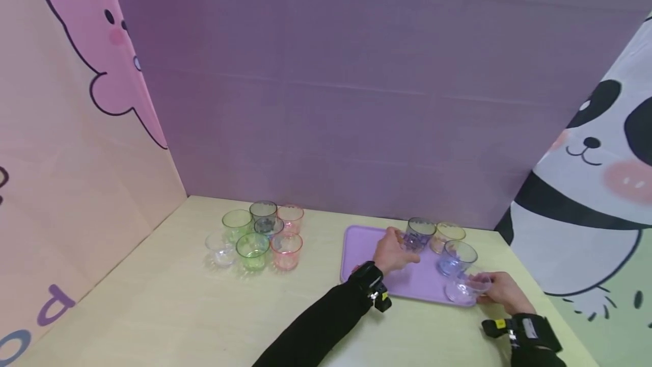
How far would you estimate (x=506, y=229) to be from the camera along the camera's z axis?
0.740m

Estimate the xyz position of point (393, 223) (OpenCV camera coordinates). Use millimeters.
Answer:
(228, 140, 805)

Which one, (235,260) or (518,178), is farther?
(518,178)

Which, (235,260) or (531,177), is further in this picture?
(531,177)

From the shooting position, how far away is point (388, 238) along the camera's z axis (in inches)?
21.73

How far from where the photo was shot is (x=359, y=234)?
2.200 ft

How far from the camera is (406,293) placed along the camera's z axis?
552mm

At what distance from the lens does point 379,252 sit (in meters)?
0.512

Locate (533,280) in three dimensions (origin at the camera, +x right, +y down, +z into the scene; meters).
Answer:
(0.535, 0.271, 0.623)

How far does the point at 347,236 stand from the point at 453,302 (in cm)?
29.3

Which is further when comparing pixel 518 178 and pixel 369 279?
pixel 518 178

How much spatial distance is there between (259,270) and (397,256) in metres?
0.318

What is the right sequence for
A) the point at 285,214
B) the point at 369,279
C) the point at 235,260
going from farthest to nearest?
the point at 285,214
the point at 235,260
the point at 369,279

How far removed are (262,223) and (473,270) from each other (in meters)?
0.522

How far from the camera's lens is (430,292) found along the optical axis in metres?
0.561

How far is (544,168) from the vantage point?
61.4 centimetres

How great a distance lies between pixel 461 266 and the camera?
56.4cm

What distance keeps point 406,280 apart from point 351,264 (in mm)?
136

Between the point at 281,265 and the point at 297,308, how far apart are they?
0.113 m

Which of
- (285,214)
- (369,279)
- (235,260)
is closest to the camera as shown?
(369,279)

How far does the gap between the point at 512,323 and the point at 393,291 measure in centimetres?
21.7

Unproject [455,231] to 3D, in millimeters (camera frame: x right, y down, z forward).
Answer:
(349, 138, 652)

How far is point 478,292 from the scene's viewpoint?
50.6 centimetres
